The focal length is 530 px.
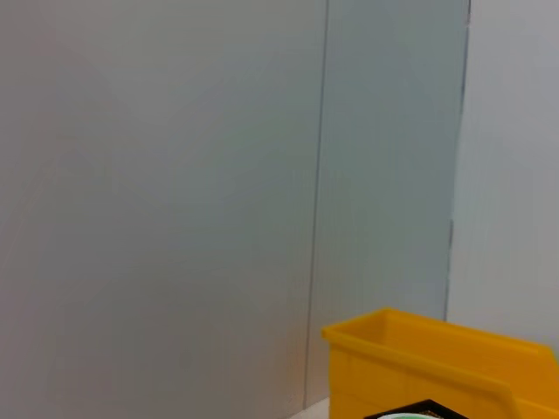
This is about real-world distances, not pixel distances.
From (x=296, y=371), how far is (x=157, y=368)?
205 mm

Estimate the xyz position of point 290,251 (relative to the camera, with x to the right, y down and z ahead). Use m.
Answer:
(0.019, 0.044, 0.593)

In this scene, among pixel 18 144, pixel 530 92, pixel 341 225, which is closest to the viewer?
pixel 18 144

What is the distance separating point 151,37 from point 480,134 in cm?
65.6

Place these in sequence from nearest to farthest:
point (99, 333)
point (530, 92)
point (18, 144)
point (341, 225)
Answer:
point (18, 144), point (99, 333), point (341, 225), point (530, 92)

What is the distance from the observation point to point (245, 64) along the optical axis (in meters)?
0.513

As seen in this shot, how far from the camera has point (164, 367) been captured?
1.552 ft

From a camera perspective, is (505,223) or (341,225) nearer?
(341,225)

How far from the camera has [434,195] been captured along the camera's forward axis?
87.1cm

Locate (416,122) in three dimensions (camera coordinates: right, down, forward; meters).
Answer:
(0.213, -0.134, 0.797)

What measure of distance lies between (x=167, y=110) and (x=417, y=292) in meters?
0.559

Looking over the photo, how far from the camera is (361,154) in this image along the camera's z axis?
2.256ft

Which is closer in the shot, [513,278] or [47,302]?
[47,302]

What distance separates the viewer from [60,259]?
0.391m

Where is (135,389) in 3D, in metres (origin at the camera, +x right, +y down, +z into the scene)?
(-0.116, 0.150, 0.452)

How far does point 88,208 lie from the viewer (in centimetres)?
40.4

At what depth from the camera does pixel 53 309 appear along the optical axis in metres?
0.391

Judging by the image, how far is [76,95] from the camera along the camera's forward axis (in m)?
0.387

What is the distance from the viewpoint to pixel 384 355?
0.503 meters

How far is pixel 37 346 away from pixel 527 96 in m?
0.813

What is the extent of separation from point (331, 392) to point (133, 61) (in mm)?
373

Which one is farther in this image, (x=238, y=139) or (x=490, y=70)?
(x=490, y=70)

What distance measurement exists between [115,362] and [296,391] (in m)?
0.259
